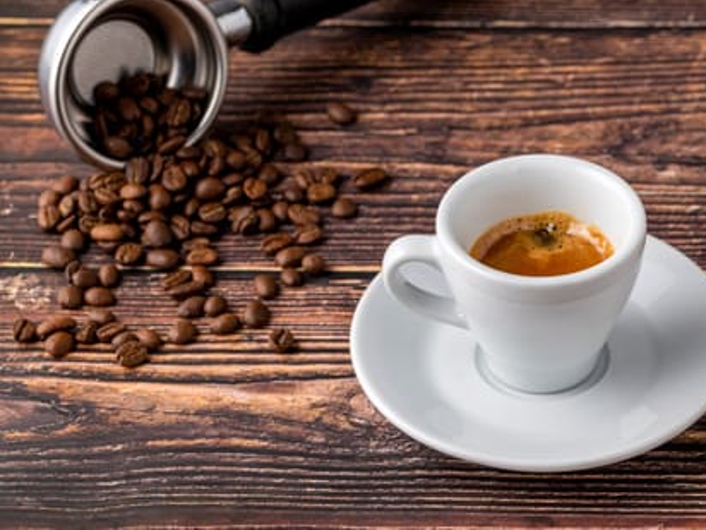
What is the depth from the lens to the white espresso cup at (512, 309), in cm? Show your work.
Edge pixels: (447, 188), (614, 325)
Actual size parallel to the image plane ≈ 7.3 cm
Size in the image = √((614 − 447)² + (325 − 188)²) = 216 px
Focal length ≈ 2430 px
Distance = focal length × actual size ÷ size in the image = 2430 × 7.3 ÷ 216 = 82.1 cm
